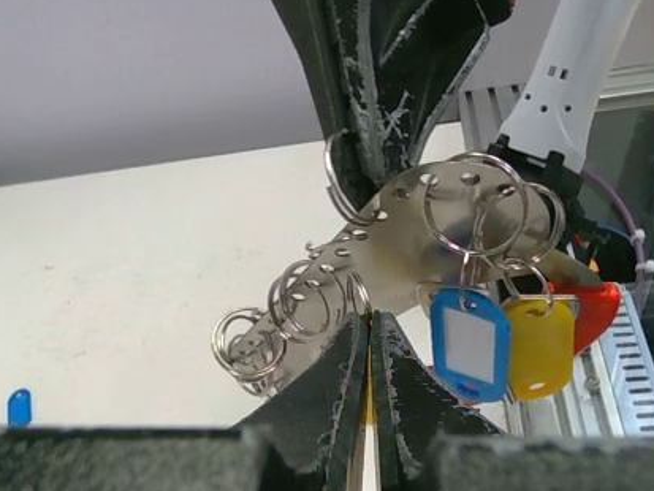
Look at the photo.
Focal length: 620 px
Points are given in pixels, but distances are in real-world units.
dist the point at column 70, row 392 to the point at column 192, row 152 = 388 millimetres.
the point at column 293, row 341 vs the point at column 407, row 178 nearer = The point at column 407, row 178.
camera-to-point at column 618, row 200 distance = 605 millimetres.
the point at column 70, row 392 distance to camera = 620 millimetres.
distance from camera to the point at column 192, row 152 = 889 millimetres.
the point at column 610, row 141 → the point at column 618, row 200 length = 114 millimetres.
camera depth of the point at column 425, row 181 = 143 millimetres.
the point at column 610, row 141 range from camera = 686 millimetres.
